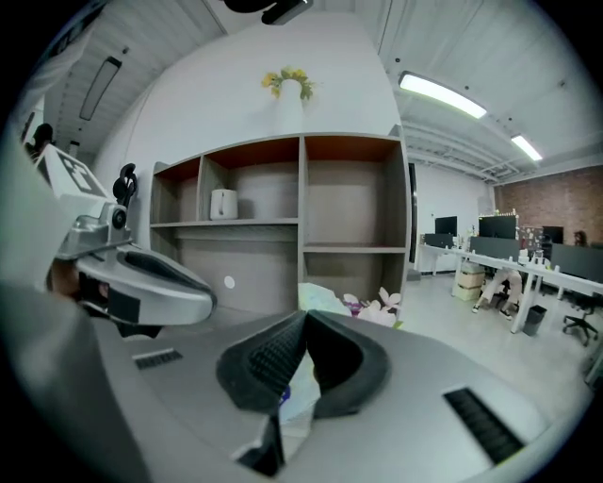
> Depth estimate for pixel (371, 297), please. Answer in a sentence.
Its depth is about 438 mm.
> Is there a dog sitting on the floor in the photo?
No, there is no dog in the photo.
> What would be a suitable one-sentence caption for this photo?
A robot gripper reaches out in front of a grey shelving unit in a bright office.
> Which is further off, pixel (259, 291) or the white jug at pixel (221, 204)? Answer in a sentence.
That would be pixel (259, 291).
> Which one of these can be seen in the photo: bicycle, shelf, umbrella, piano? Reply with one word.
Shelf
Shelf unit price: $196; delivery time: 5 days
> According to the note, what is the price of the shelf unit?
$196
> Estimate the camera's range to pixel (195, 165). Answer in a sentence.
Pixel (195, 165) sits about 388 mm away.
